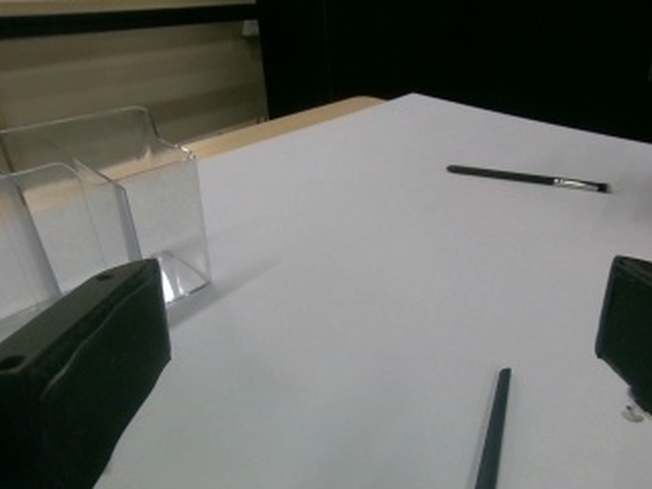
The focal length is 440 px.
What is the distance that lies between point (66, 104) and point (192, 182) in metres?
1.393

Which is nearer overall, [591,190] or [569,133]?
[591,190]

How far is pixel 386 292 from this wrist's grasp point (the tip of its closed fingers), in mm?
172

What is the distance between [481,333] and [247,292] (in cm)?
14.2

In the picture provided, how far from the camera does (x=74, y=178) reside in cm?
19.6

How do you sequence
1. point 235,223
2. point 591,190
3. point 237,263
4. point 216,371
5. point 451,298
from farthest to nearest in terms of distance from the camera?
point 591,190
point 235,223
point 237,263
point 451,298
point 216,371

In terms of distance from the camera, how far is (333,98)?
1.648 metres

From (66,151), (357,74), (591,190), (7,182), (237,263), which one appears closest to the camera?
(7,182)

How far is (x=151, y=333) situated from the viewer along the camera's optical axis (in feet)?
0.265

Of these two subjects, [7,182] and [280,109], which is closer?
[7,182]

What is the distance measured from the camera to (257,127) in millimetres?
620

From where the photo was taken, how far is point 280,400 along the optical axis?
21.1cm

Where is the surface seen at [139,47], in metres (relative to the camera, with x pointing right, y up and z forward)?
(-0.620, 0.655, 1.482)

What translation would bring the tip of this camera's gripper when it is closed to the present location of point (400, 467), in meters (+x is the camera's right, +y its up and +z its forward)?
(0.018, -0.086, 0.070)

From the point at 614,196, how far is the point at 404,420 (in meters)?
0.331

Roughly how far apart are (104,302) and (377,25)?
4.909 ft

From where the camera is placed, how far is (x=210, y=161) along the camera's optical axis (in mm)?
452

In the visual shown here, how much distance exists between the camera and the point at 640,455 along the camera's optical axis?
188 millimetres

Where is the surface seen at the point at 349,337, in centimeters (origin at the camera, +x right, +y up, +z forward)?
(1.3, -5.2, 24.7)

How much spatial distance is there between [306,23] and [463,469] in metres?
1.486

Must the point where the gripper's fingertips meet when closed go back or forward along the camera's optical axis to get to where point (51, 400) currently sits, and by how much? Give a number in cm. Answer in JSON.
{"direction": "back", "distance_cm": 5.7}

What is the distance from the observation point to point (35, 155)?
9.30 inches

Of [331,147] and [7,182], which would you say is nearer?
[7,182]

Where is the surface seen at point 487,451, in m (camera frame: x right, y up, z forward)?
(0.069, -0.088, 0.184)

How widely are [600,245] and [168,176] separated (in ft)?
1.026

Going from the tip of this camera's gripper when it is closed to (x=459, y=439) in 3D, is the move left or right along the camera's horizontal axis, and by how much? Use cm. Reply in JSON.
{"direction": "right", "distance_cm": 4.6}

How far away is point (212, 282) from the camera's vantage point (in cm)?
28.6
